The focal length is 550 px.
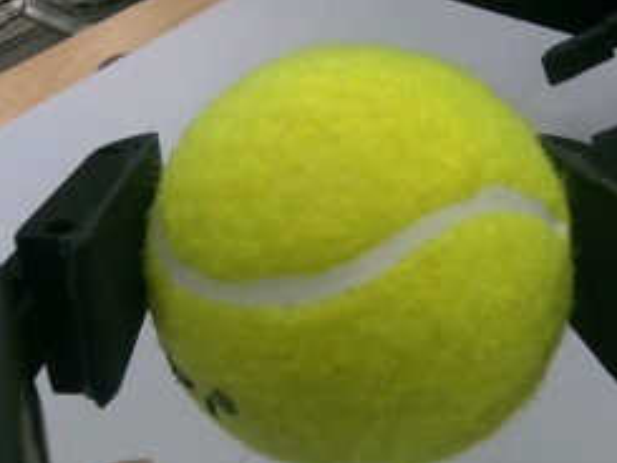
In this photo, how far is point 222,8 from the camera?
20.24 inches

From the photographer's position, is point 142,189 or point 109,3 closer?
point 142,189

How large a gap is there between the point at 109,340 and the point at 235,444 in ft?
0.594

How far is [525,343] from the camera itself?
7.5cm

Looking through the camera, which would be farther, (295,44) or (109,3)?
(109,3)

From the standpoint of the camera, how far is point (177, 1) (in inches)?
22.62

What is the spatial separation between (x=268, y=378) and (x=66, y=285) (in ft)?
0.101

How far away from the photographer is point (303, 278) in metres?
0.071

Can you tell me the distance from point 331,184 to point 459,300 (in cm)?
2.2

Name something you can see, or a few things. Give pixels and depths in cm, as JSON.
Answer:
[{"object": "ball", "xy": [356, 257], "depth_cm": 6.9}]

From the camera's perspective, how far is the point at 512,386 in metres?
0.077

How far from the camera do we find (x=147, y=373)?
269mm

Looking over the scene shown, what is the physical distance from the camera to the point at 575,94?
16.63 inches

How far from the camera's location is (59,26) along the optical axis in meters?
1.778

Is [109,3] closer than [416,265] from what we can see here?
No

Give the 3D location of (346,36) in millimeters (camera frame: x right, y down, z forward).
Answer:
(33, -173, 481)

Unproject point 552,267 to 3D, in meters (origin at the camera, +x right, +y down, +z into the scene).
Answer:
(0.035, 0.005, 0.078)

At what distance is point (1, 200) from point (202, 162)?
32.5 cm
